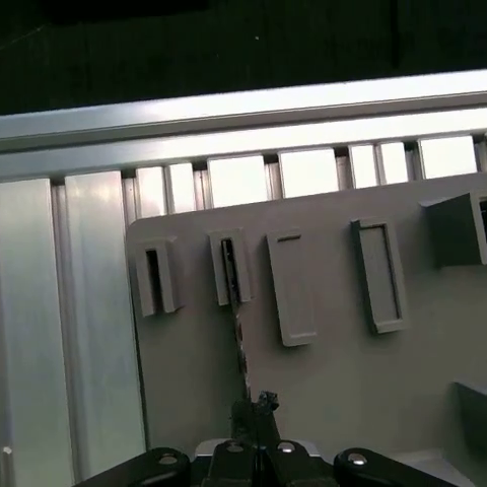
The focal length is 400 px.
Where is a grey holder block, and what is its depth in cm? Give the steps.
Location: (375, 238)
Endpoints: (372, 219), (391, 330)
Span in pixels = √((391 − 372)² + (330 − 219)²) = 113 px
True span ≈ 5.6 cm
Depth = focal length × true span / span in pixels = 400 × 5.6 / 113 = 19.8 cm
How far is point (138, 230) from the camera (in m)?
0.215
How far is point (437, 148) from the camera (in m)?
0.224
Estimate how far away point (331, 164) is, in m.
0.223
